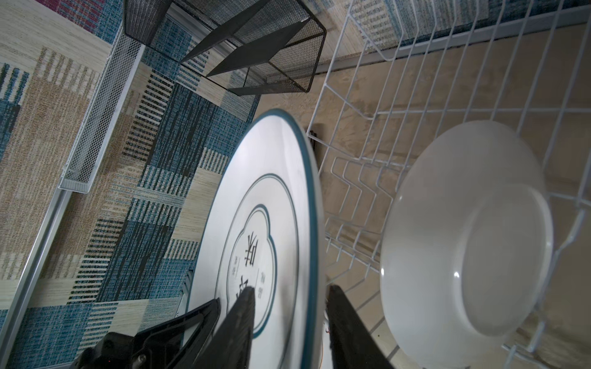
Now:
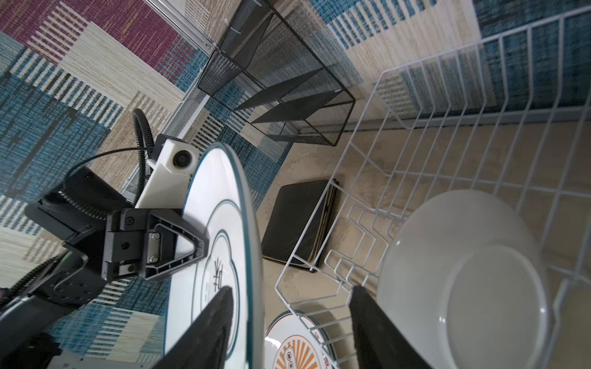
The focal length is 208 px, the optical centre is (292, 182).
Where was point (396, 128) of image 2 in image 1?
[375, 61]
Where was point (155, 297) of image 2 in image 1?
[140, 283]
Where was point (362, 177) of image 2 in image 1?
[342, 124]
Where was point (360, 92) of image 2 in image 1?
[331, 19]
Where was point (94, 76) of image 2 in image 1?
out of view
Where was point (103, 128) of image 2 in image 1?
[8, 105]
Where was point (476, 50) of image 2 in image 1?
out of view
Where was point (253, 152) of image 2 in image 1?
[216, 112]
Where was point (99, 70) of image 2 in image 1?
out of view
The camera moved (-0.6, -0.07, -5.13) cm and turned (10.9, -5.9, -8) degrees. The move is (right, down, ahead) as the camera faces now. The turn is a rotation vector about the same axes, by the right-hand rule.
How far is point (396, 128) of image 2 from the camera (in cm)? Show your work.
In image 1: (375, 61)
Lens distortion: small, but non-square pixels can throw off triangulation
Depth ≈ 48.5 cm
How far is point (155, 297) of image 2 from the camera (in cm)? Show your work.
In image 1: (140, 283)
Lens distortion: small, but non-square pixels can throw off triangulation
Depth ≈ 73.1 cm
